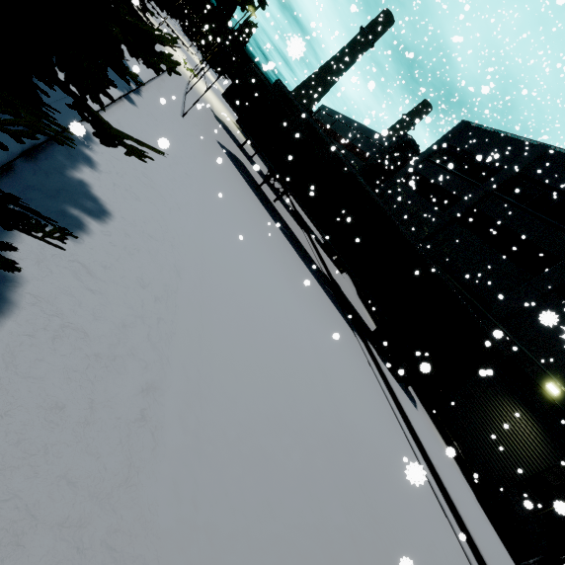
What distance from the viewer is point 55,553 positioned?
1.88 metres

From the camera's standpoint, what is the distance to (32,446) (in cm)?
212

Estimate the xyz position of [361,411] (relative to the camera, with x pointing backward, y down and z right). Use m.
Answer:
(-7.89, 3.21, 1.96)

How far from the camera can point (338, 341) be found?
1039 centimetres

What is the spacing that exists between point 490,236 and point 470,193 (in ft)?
14.8

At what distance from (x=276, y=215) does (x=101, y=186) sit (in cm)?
1172

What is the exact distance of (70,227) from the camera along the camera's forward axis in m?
3.66

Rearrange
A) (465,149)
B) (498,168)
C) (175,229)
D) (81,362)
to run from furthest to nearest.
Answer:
(465,149) → (498,168) → (175,229) → (81,362)

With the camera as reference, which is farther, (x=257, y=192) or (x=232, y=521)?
(x=257, y=192)

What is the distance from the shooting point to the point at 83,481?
2.22 m

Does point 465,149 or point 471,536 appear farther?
point 465,149

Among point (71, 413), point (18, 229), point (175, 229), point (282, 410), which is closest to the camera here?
point (18, 229)

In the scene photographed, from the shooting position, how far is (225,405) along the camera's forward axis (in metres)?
4.06

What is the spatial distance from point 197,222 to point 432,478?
9.31m

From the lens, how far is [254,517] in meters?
3.32

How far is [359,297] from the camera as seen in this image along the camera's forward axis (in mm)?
22979

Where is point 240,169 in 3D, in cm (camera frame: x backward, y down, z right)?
(-1632, -586, -217)

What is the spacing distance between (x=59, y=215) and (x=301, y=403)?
461cm

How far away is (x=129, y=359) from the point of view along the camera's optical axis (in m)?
3.22

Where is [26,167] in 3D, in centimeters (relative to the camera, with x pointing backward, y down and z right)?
(-372, -134, -299)

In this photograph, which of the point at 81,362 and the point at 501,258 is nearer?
the point at 81,362

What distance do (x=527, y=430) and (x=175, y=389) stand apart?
16.0 m

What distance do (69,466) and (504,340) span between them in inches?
723
